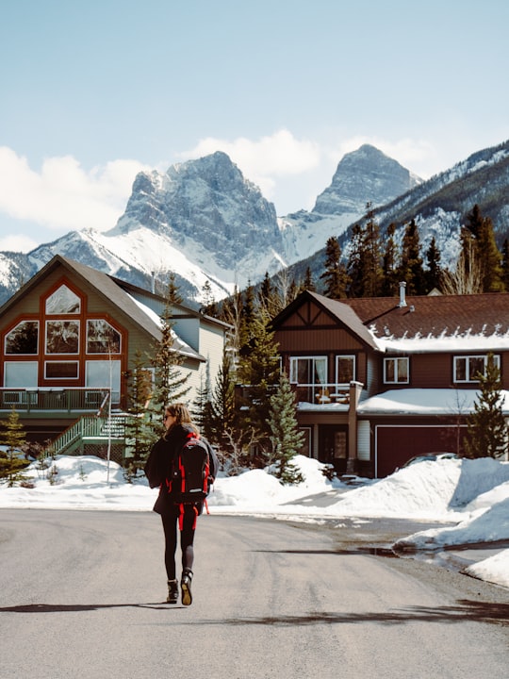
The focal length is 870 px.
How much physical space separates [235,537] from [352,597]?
7.14 meters

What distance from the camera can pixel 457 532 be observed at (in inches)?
626

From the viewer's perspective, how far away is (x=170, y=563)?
8.74 metres

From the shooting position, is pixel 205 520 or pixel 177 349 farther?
pixel 177 349

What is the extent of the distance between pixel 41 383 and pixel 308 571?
1242 inches

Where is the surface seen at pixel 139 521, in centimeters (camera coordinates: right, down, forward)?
(-260, 412, 1967)

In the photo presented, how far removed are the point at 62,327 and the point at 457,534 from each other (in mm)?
29013

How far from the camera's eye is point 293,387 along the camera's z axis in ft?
136

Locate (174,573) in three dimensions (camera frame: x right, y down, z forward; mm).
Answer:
(-808, 2375, 8781)

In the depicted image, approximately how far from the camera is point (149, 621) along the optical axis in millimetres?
7668

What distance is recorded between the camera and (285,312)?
139 feet

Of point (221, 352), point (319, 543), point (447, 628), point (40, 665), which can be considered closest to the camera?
point (40, 665)

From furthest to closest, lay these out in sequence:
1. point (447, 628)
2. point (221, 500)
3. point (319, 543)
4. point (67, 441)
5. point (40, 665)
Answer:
point (67, 441)
point (221, 500)
point (319, 543)
point (447, 628)
point (40, 665)

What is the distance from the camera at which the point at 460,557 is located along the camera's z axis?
1358 cm

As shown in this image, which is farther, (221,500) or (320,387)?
(320,387)

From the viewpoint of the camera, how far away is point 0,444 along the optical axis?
127ft

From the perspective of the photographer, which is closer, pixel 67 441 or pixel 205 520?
pixel 205 520

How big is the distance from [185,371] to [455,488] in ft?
60.7

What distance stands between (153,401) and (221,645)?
28.5 metres

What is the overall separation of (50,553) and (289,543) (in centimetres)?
440

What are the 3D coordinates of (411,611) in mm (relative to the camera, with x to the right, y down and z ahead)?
(1534, 2659, 8469)

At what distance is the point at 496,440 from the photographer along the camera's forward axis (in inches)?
1329

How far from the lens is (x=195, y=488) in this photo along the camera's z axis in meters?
8.79
